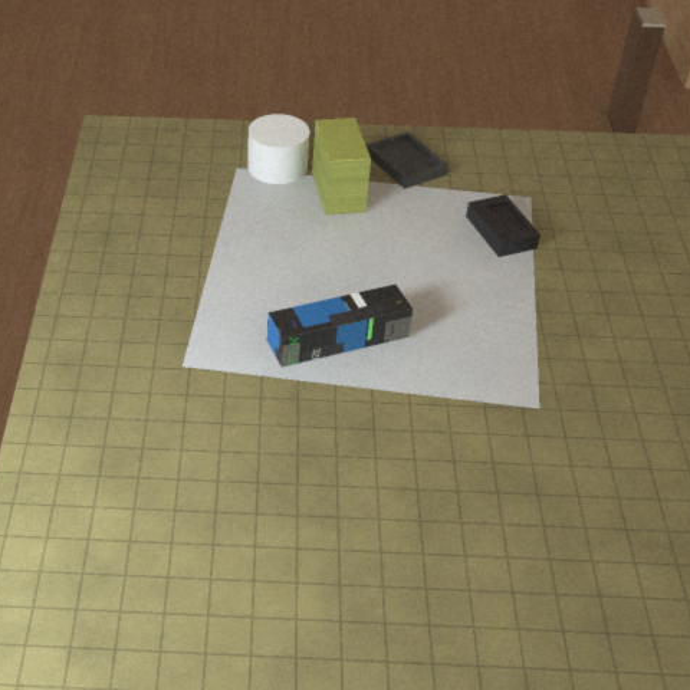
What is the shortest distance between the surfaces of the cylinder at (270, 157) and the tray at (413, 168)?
6.8 cm
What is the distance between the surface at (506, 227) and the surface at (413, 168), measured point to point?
14.2 cm
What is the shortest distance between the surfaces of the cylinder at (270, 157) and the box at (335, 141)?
0.6 cm
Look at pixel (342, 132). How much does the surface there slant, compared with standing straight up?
90 deg
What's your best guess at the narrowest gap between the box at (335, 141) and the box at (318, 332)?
15.6 cm
